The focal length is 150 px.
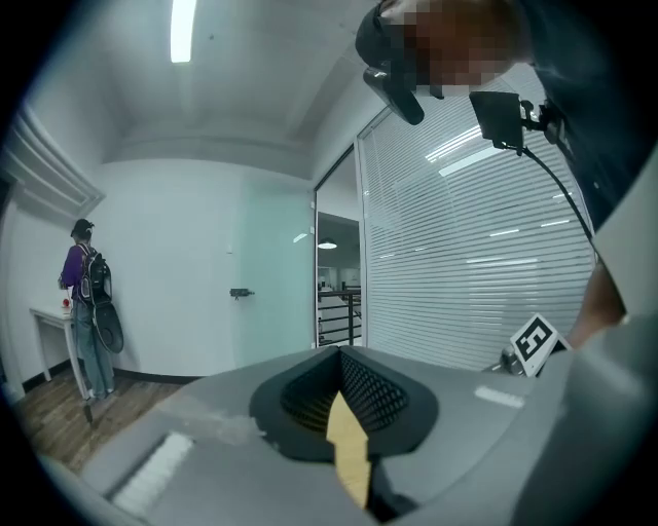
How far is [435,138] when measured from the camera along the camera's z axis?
58.1 centimetres

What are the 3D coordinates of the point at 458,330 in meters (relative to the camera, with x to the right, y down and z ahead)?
(0.525, 0.274, 0.518)

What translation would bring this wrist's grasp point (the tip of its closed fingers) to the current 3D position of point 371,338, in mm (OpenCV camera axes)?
(238, 413, 804)

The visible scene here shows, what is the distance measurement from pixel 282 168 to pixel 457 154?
1893 mm

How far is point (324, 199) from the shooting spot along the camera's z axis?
1963mm

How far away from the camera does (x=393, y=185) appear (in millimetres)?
845

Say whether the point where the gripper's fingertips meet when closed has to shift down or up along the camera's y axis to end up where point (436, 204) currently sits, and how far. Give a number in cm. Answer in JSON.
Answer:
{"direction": "up", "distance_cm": 34.1}

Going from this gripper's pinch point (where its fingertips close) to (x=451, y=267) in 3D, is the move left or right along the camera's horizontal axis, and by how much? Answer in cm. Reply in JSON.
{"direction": "right", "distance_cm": 50.3}

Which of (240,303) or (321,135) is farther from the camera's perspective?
(321,135)

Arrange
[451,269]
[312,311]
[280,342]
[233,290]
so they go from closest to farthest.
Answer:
[451,269] < [233,290] < [280,342] < [312,311]

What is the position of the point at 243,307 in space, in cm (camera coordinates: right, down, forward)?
(-88.0, 41.9, 136.8)

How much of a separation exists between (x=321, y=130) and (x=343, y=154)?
99.2 centimetres

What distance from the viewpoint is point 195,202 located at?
1240 millimetres

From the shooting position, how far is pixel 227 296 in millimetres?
1319

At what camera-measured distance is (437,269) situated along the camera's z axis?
62.6 centimetres

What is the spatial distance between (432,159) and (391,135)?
415mm

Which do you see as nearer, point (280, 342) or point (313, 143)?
point (280, 342)

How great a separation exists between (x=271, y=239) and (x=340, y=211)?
3.557 ft

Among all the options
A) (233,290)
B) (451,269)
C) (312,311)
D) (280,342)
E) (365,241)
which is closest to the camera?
(451,269)

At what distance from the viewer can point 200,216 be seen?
4.145ft

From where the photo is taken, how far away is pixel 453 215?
562 millimetres

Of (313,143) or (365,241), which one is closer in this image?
(365,241)

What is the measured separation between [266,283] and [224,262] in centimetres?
47.2

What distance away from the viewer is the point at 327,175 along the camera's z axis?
1597 millimetres

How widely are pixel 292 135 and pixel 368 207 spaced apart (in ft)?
6.516

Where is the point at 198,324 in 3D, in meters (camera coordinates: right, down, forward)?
(-1.287, 0.569, 1.162)

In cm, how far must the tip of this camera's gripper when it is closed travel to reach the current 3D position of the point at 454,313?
68.3
